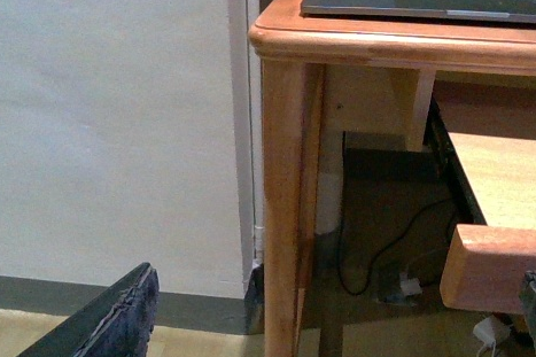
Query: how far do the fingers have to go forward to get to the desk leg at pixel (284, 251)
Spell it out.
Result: Three hundred seventeen millimetres.
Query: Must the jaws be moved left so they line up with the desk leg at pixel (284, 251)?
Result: Yep.
